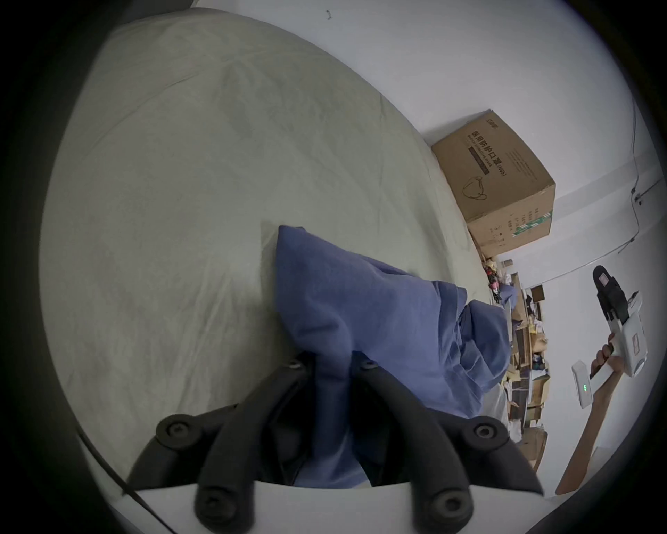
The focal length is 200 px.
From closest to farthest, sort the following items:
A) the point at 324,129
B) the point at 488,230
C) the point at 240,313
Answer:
the point at 240,313 < the point at 324,129 < the point at 488,230

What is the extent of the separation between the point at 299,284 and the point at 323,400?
0.199 feet

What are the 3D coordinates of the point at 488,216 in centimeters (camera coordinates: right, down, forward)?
(68.2, -22.5, 67.4)

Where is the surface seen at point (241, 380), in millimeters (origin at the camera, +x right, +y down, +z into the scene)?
(-46, 56, 81)

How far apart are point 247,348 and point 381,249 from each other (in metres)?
0.147

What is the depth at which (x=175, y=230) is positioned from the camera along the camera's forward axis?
7.8 cm

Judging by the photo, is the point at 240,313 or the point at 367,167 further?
the point at 367,167

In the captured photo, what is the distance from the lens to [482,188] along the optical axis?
0.696m

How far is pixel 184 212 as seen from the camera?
83 mm

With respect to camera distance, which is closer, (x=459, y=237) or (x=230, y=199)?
(x=230, y=199)

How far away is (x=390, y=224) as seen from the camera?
218mm

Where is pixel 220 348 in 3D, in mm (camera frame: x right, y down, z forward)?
(-54, 39, 79)

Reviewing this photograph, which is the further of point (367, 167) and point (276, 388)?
point (367, 167)

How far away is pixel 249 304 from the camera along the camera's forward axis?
9.6 cm

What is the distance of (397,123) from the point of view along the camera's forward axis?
1.686ft

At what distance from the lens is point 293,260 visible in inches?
4.27

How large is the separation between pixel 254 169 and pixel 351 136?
0.598ft

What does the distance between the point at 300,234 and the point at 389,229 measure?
130mm

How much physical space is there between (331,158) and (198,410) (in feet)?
0.746

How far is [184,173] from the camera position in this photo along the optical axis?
86 millimetres

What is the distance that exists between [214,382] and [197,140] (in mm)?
148

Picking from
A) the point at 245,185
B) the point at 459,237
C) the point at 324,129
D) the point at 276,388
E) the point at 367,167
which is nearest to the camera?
the point at 276,388

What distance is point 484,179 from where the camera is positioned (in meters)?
0.693
